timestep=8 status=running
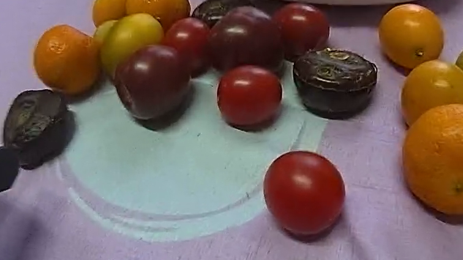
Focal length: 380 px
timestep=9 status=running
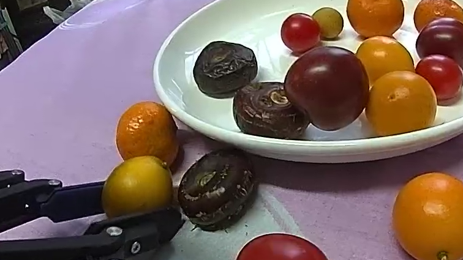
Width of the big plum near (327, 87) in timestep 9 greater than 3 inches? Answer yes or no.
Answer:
no
